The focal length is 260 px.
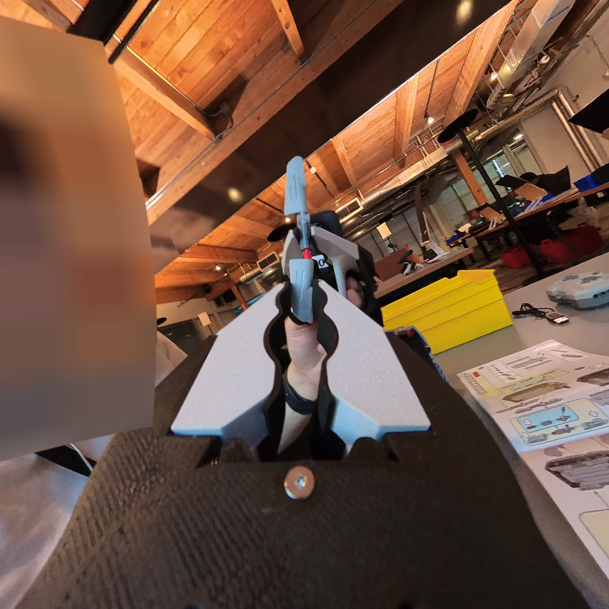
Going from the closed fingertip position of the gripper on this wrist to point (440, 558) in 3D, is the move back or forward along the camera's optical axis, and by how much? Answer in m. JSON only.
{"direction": "back", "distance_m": 0.112}

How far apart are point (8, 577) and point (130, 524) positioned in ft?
0.960

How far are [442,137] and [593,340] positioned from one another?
3329mm

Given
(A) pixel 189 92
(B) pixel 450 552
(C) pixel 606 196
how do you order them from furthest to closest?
(A) pixel 189 92 > (C) pixel 606 196 > (B) pixel 450 552

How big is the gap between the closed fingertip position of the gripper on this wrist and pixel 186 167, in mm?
3779

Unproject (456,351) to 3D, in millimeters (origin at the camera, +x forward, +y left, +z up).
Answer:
(456, -272, -84)

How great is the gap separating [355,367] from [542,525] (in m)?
0.194

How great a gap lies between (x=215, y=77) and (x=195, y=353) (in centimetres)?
359.6

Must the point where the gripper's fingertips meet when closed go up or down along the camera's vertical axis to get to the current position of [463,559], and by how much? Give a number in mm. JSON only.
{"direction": "down", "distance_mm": 54}

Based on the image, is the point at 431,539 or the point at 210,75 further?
the point at 210,75

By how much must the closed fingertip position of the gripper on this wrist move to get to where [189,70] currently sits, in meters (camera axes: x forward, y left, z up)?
(2.315, 1.106, 2.249)

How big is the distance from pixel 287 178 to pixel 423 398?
0.140 meters

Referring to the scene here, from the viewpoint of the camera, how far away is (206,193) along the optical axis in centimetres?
326.3

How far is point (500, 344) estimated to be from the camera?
400 mm

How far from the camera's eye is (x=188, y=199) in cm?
335.4

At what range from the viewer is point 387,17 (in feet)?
7.799

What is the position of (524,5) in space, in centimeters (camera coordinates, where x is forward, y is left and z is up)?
(375.0, -323.3, 438.3)

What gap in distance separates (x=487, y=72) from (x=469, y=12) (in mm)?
3816

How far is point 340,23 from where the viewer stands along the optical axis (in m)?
2.496

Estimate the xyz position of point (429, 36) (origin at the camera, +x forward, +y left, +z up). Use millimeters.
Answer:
(2313, -1130, 2428)

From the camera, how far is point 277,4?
2.058m

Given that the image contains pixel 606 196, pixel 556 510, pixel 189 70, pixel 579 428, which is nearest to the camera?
pixel 556 510

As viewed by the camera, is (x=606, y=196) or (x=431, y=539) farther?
(x=606, y=196)

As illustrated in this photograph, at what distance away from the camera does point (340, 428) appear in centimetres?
7.1

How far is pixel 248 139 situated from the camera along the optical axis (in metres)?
2.969

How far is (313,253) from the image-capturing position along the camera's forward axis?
0.304m

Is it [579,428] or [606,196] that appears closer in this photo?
[579,428]
